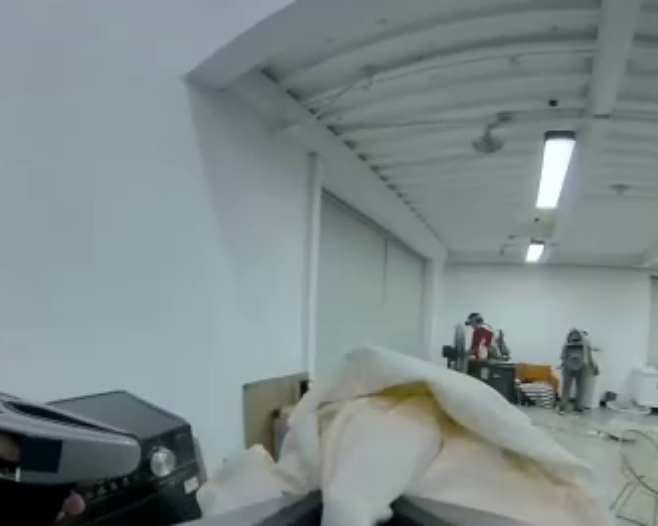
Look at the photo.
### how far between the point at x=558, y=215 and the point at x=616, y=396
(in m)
3.494 metres

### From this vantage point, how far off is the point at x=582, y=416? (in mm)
3430 millimetres

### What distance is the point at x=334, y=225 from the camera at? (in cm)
306.0 centimetres

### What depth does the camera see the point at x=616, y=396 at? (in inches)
140.3 inches

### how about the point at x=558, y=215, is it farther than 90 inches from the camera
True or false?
true

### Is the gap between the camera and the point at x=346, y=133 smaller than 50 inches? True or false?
false

